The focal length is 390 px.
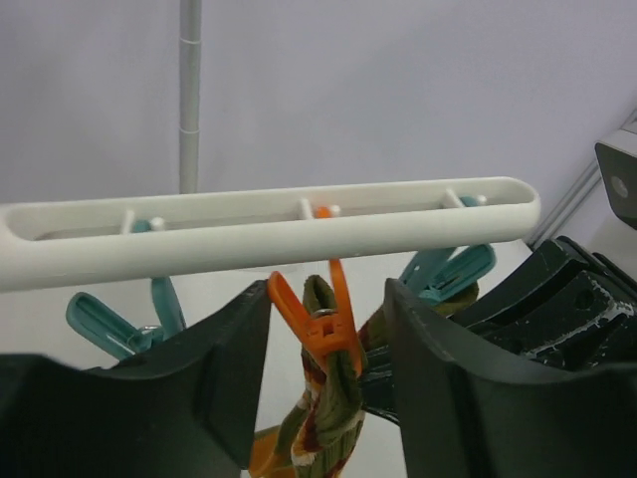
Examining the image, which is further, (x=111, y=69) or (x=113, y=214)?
(x=111, y=69)

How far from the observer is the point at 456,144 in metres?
0.683

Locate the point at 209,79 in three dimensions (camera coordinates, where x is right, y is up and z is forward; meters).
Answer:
(-0.145, 0.204, 0.491)

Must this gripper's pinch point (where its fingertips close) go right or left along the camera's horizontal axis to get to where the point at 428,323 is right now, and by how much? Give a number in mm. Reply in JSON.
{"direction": "right", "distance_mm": 26}

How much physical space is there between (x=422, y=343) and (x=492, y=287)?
30.57 inches

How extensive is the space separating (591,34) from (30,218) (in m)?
0.767

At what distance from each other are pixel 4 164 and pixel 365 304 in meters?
0.558

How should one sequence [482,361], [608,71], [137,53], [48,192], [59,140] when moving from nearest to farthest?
[482,361] < [137,53] < [59,140] < [48,192] < [608,71]

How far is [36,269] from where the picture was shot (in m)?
0.091

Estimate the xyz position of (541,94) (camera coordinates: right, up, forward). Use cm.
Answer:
(37.1, 24.7, 65.4)

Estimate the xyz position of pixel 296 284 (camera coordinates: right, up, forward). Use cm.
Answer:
(-4.7, -7.6, 66.6)

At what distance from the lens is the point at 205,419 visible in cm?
7.2

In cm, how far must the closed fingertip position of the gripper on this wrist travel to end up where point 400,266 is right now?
63.3

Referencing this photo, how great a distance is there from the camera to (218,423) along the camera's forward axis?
0.263 ft

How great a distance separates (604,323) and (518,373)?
10.0 cm

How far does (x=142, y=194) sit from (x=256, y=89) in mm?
235

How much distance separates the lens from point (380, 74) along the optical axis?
21.66 inches

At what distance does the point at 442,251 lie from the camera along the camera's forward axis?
133 mm

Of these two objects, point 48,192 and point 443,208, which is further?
point 48,192

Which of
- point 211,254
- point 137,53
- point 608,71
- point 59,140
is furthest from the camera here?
point 608,71

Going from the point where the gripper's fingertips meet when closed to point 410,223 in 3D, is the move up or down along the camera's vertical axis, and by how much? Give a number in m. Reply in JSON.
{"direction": "up", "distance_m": 0.024}

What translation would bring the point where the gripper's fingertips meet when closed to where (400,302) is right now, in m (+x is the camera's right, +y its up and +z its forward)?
(0.022, 0.000, -0.032)

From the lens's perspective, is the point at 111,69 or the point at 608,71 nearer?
the point at 111,69

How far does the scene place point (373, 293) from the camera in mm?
696

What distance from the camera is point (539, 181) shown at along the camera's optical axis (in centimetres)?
82.1

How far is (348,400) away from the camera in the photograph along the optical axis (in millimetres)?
163

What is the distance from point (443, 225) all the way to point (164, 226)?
80 millimetres
